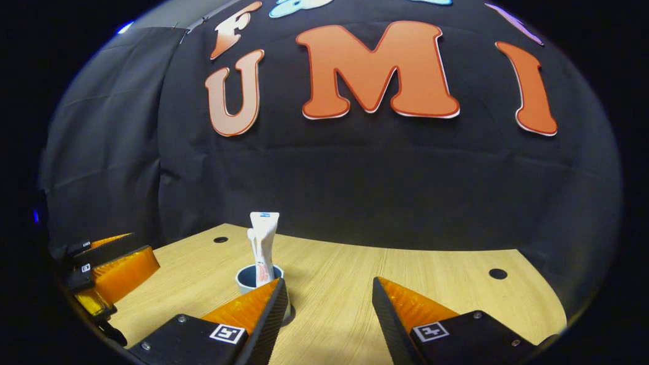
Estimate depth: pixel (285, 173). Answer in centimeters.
53.2 cm
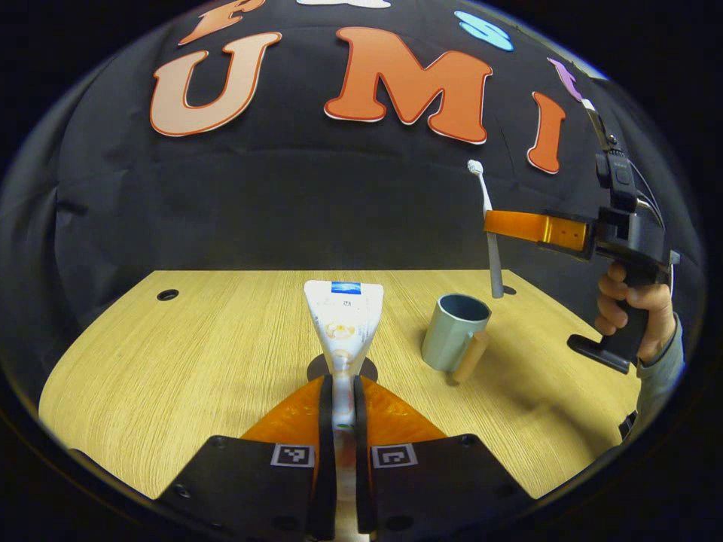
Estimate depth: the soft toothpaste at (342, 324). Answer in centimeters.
13.4 cm
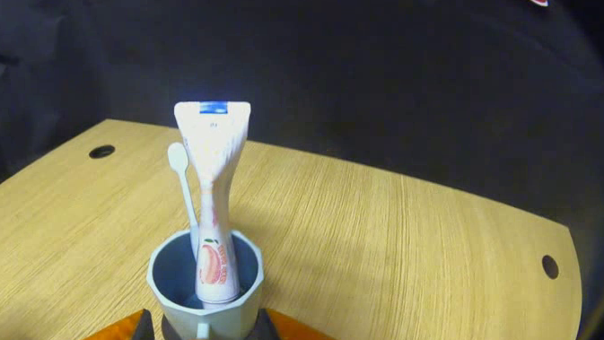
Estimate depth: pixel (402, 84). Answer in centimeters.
35.4 cm
